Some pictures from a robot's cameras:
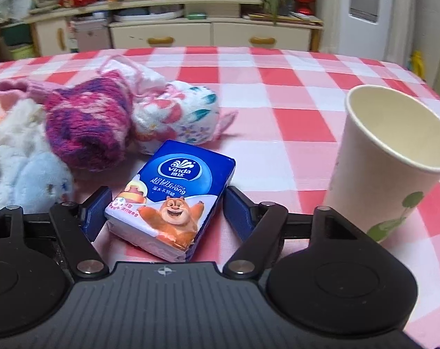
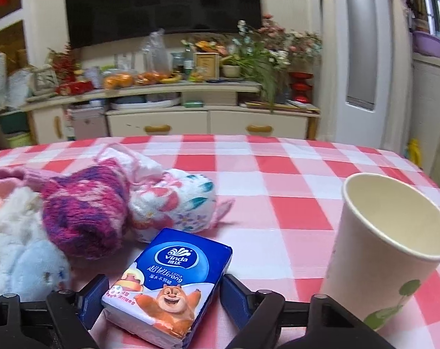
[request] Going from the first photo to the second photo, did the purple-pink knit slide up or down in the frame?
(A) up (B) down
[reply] (B) down
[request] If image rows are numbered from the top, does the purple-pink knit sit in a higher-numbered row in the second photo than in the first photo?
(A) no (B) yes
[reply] (B) yes
